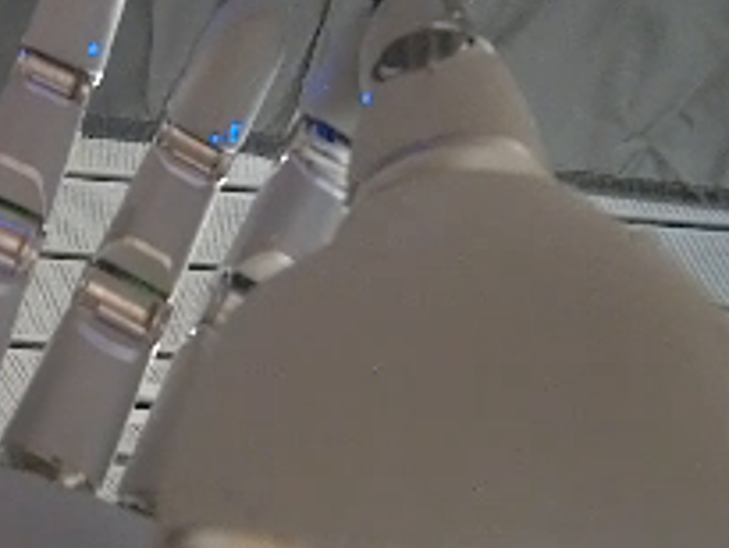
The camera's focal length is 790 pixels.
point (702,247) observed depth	195 cm
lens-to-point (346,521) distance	5 cm
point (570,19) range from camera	82 cm
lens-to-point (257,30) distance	15 cm
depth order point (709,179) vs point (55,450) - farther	Point (709,179)
